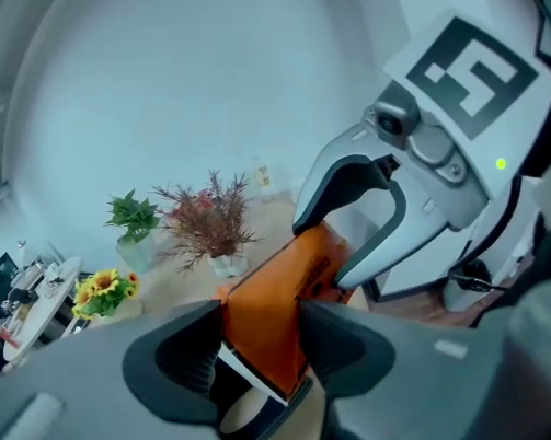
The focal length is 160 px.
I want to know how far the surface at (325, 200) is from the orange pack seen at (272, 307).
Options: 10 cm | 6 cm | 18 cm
10 cm
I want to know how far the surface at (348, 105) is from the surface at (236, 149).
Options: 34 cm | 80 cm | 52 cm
52 cm
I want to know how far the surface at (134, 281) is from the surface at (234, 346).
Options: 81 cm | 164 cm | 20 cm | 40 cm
40 cm
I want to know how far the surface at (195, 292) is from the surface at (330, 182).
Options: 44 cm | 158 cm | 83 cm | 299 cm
44 cm
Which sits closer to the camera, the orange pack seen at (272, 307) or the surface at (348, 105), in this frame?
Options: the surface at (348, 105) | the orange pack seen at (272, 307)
the orange pack seen at (272, 307)
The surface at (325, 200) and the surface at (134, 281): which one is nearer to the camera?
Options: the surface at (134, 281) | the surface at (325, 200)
the surface at (325, 200)
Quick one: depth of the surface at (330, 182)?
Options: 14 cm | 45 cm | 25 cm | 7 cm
14 cm
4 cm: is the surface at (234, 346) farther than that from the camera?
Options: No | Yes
Yes
